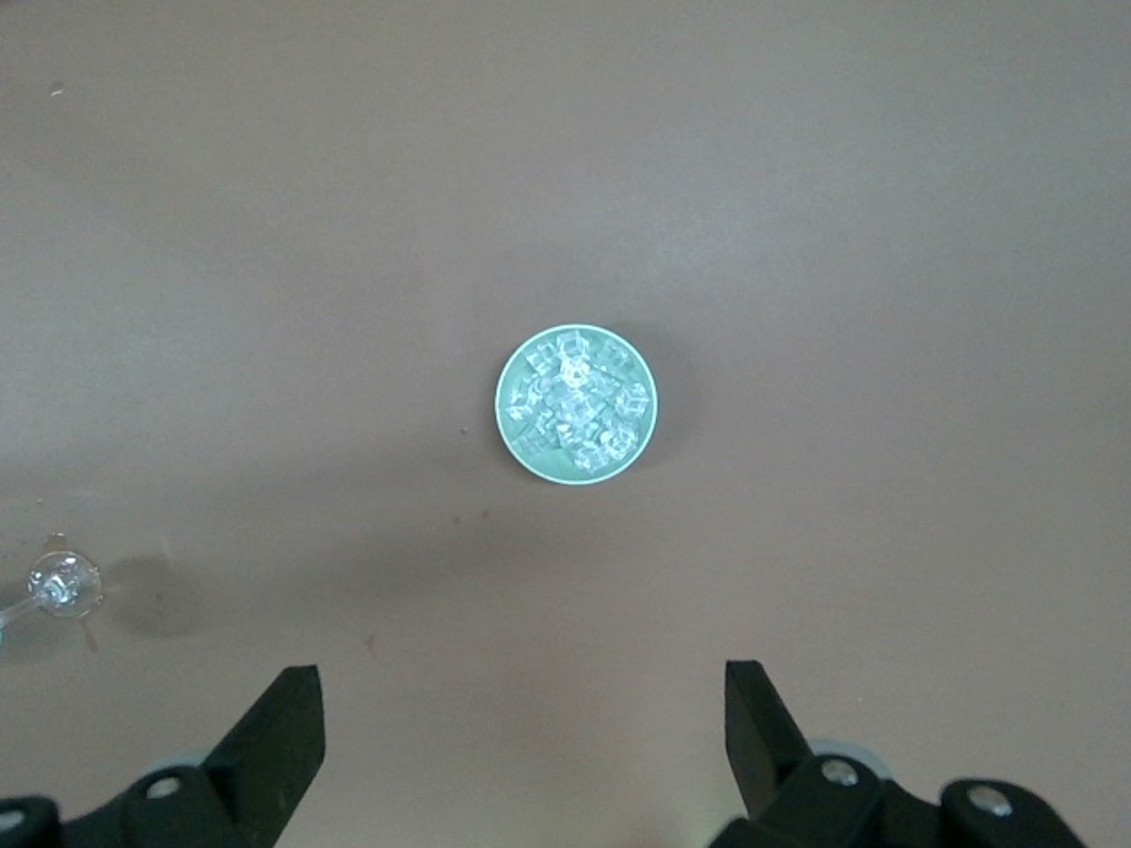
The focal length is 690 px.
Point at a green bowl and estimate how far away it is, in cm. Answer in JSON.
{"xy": [555, 467], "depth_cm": 59.3}
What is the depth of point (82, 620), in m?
0.668
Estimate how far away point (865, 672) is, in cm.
65.5
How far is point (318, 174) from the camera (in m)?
0.599
